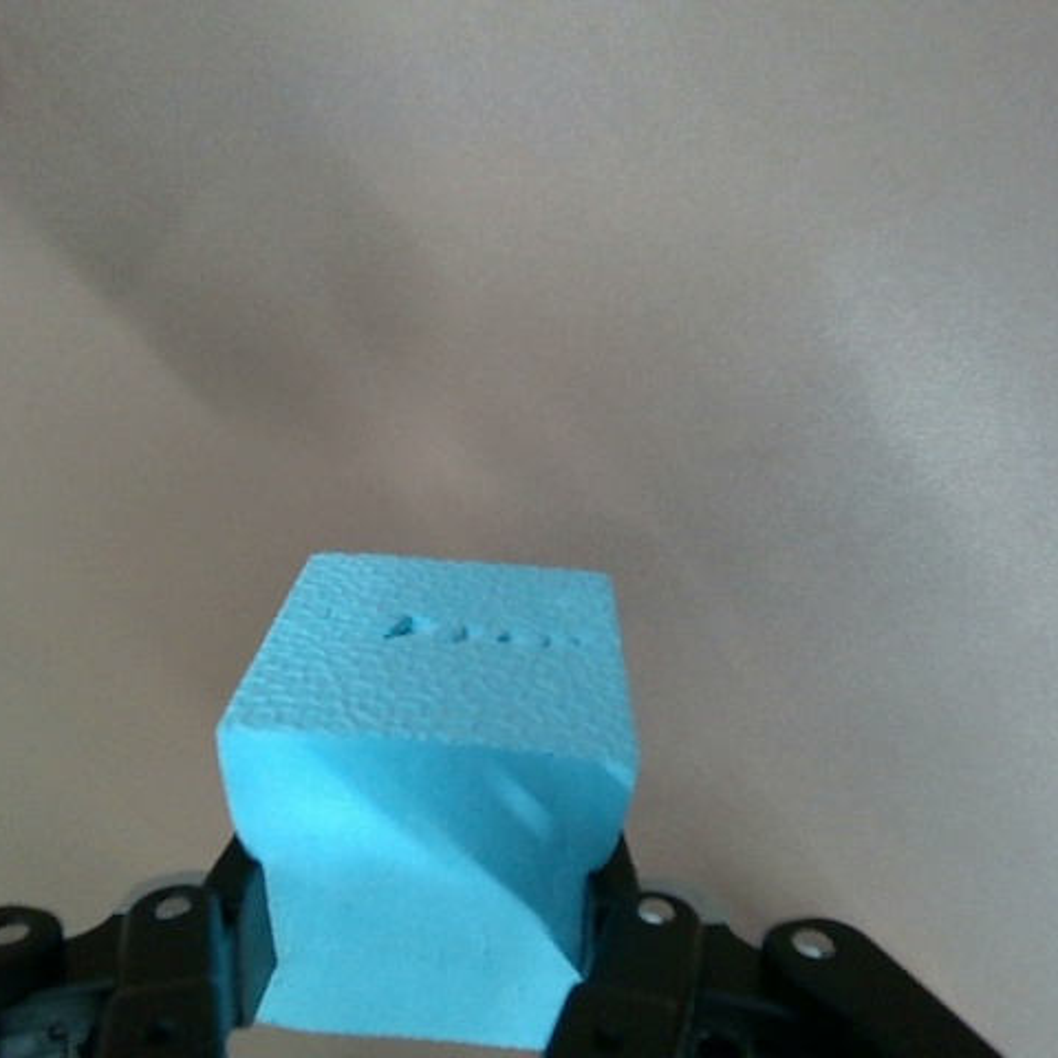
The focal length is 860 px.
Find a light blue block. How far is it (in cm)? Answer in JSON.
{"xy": [430, 754], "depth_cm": 11.8}
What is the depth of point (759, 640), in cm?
30.4
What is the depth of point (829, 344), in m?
0.25
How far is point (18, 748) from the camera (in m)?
0.37
